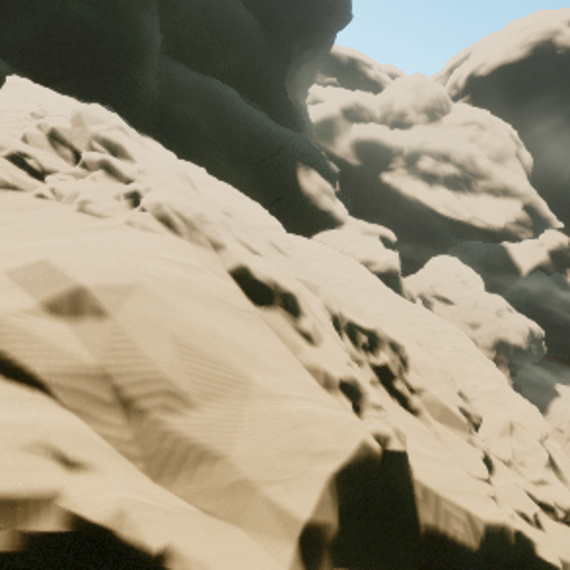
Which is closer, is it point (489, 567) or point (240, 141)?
point (489, 567)

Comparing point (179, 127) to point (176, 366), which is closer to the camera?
point (176, 366)

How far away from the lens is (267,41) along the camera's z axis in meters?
55.2

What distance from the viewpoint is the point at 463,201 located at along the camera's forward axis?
75252 millimetres

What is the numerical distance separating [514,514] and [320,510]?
7585mm

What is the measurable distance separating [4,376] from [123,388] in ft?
4.87

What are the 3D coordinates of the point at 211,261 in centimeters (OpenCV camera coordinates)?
(-145, -39, 1274)

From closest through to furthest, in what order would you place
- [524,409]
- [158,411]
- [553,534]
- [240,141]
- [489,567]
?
[158,411], [489,567], [553,534], [524,409], [240,141]

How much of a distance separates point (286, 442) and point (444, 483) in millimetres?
4713

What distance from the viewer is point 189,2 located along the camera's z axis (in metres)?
45.9

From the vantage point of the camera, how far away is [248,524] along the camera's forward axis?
324 inches

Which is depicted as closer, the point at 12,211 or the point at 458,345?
the point at 12,211

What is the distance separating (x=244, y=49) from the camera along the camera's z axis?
52.5 m

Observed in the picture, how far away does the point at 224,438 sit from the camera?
9.00 meters

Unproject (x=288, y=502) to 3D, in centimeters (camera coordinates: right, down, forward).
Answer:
(7, 314, 859)

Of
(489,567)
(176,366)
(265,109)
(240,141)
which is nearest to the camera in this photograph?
(176,366)

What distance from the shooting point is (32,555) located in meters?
6.38

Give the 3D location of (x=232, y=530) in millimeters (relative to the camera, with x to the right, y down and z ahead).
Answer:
(-693, 3299, 8020)

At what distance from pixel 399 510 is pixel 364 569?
1803 millimetres

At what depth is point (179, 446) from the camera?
28.0 ft

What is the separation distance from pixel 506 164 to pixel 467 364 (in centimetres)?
6405

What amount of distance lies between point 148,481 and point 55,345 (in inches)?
86.4

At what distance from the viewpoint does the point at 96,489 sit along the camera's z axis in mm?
7090
